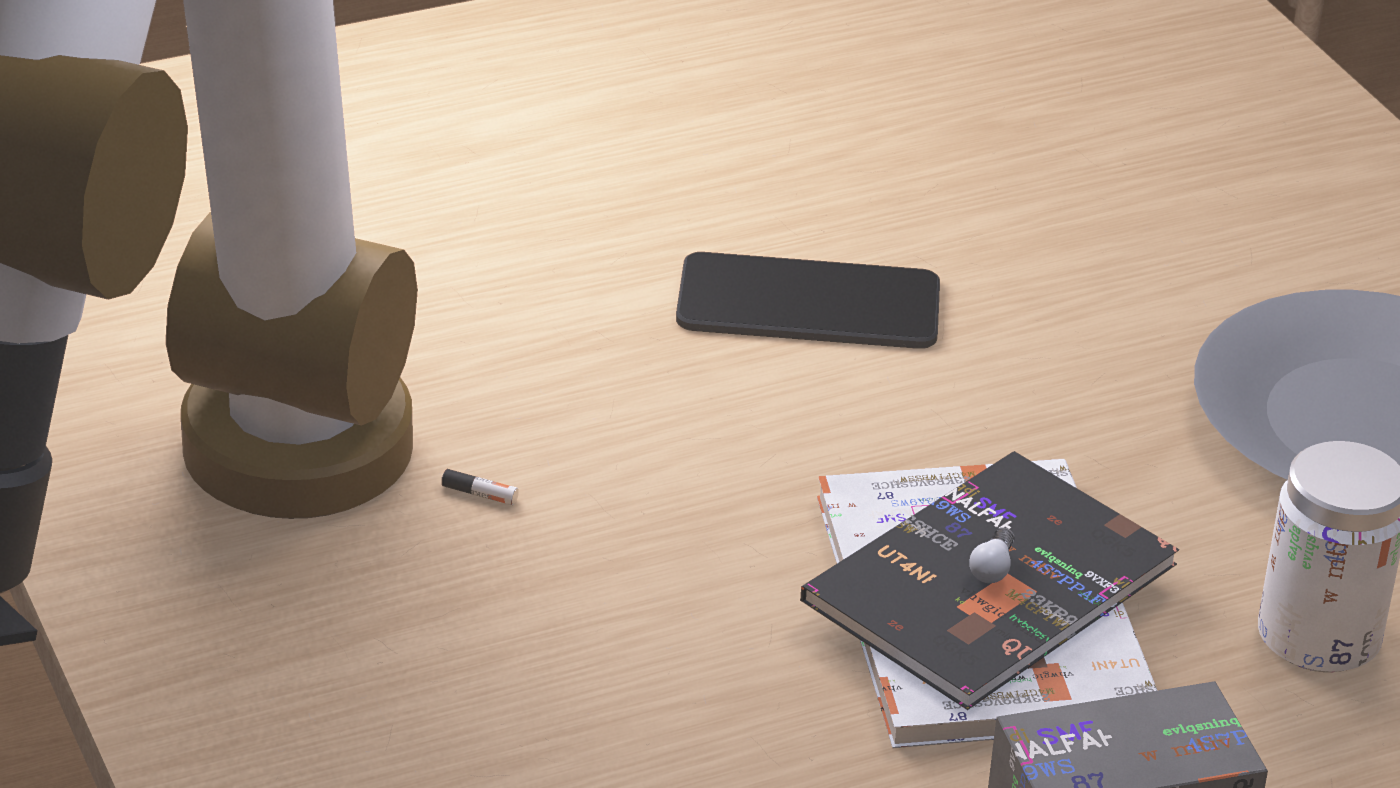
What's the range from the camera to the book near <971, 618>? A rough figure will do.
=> Roughly 6 feet
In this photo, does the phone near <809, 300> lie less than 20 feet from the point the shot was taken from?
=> Yes
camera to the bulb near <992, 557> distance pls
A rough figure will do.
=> Roughly 6 feet
